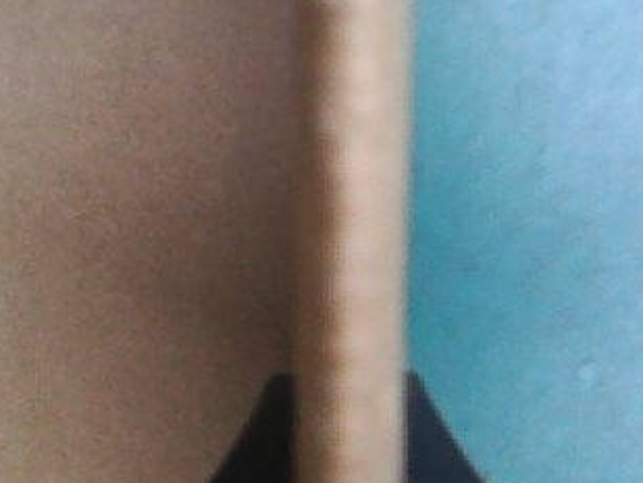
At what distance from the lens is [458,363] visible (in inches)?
7.37

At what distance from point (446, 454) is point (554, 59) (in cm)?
9.6

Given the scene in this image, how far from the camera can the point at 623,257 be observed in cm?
18.1

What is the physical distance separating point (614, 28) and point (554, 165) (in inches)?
1.00

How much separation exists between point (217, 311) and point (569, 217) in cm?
6.4

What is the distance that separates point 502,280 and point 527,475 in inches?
1.44

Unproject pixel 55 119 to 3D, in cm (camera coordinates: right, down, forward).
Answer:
(-4.5, -2.1, 17.3)

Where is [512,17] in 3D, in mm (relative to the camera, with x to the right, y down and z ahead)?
(33, -38, 174)

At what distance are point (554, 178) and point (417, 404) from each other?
8.0 cm

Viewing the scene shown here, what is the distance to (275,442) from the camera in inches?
4.00

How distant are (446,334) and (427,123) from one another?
0.038 m

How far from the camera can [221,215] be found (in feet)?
0.569

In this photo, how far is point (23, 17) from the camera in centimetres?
16.9

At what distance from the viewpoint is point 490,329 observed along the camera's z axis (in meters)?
0.186

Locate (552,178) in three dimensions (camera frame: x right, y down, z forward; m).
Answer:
(0.040, -0.011, 0.179)

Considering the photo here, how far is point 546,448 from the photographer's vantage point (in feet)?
0.620

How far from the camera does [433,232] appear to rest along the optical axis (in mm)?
183

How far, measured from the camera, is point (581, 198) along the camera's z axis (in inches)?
7.08
